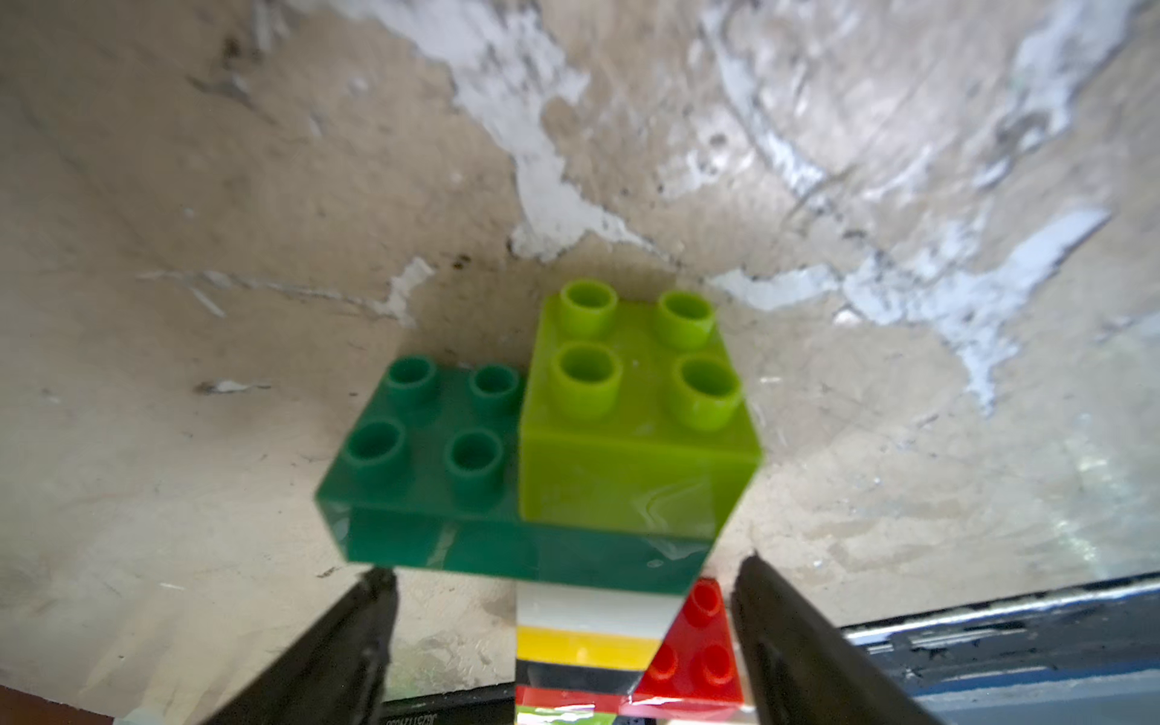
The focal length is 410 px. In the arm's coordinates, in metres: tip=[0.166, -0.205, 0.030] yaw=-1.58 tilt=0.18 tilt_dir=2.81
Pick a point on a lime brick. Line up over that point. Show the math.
Lime brick: pixel (632, 439)
Spot straight below the gripper: (576, 585)
Error right in the image ≈ 0.007 m
Error up in the image ≈ 0.058 m
Image right, in the arm's axes = (cos(yaw), sin(yaw)) = (cos(-1.58), sin(-1.58)) = (-0.009, -1.000)
Image up, in the arm's axes = (-sin(yaw), cos(yaw)) = (1.000, -0.009)
Move = error right * image right + error up * image up = 0.007 * (-0.009, -1.000) + 0.058 * (1.000, -0.009) = (0.058, -0.008) m
New position = tip + move = (0.166, -0.205) + (0.058, -0.008) = (0.224, -0.213) m
Distance to move = sqrt(0.058^2 + (-0.008)^2) = 0.059 m
Lined up before moving (within 0.02 m)? 0.059 >= 0.02, so no
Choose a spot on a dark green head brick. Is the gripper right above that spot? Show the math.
Dark green head brick: pixel (427, 478)
Spot straight below the gripper: (576, 585)
Error right in the image ≈ -0.023 m
Error up in the image ≈ 0.044 m
Image right, in the arm's axes = (cos(yaw), sin(yaw)) = (cos(-1.58), sin(-1.58)) = (-0.009, -1.000)
Image up, in the arm's axes = (-sin(yaw), cos(yaw)) = (1.000, -0.009)
Move = error right * image right + error up * image up = -0.023 * (-0.009, -1.000) + 0.044 * (1.000, -0.009) = (0.044, 0.023) m
New position = tip + move = (0.166, -0.205) + (0.044, 0.023) = (0.210, -0.182) m
Distance to move = sqrt(0.044^2 + 0.023^2) = 0.050 m
Lined up (within 0.02 m)? 0.050 >= 0.02, so no
